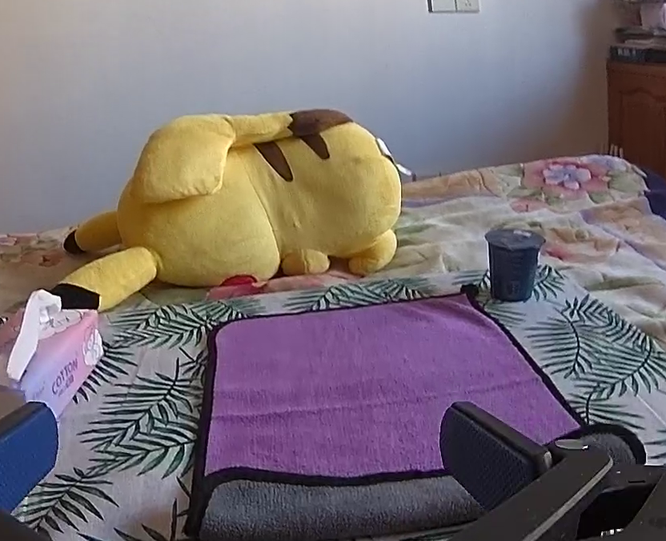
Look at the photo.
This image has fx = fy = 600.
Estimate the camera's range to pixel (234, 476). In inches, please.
14.2
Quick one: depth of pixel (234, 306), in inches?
26.2
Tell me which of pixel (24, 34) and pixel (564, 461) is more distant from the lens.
pixel (24, 34)
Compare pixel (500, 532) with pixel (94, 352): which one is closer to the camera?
pixel (500, 532)
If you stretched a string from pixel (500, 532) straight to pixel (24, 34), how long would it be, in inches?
74.3
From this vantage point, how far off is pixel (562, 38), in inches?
71.9
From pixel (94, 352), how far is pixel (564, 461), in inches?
20.4
